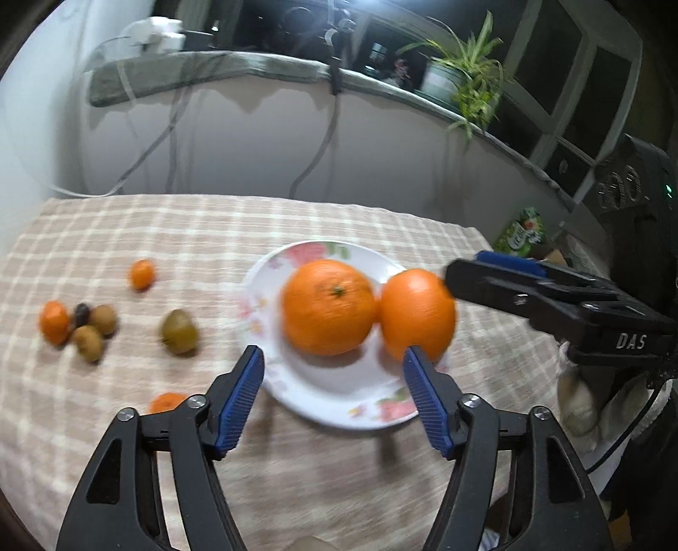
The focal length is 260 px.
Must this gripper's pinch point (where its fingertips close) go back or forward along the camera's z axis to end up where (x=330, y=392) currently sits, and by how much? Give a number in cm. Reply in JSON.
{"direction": "forward", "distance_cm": 4.1}

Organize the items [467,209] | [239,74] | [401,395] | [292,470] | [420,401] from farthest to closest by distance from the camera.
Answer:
[467,209] > [239,74] > [401,395] > [292,470] > [420,401]

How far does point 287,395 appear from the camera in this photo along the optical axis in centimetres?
14.5

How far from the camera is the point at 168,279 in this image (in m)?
0.209

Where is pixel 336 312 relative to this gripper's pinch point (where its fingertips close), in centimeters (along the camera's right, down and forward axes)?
(0.2, -1.5, 3.7)

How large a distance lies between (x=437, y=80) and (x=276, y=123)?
1.240ft

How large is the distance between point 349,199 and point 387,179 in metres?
0.097

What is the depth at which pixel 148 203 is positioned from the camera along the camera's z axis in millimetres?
263

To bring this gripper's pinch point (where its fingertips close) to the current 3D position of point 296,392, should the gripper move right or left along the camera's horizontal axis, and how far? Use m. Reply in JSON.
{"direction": "left", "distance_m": 0.023}

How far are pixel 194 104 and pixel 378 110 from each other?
0.330 m

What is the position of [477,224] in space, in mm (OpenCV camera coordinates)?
(441, -175, 704)

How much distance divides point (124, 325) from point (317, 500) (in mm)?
200

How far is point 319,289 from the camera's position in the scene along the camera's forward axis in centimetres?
17.2

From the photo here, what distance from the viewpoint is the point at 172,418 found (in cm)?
6.3

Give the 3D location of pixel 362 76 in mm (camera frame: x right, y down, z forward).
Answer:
(48, -355, 347)

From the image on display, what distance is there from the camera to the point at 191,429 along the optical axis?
2.36 inches

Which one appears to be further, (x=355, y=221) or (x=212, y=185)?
(x=212, y=185)

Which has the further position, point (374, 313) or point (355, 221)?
point (355, 221)

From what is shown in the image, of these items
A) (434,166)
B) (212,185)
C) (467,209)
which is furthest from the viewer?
(467,209)

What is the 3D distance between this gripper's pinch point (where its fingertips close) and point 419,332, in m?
0.069

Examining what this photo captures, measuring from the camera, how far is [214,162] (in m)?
0.411

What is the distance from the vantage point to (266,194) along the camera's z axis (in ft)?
1.618

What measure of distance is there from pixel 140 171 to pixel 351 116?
0.416 metres

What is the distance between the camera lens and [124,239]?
218 mm

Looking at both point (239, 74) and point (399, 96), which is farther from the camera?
point (399, 96)

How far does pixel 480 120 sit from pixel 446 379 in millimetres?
444

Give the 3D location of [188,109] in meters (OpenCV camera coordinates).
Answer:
(-0.247, -0.291, 0.319)
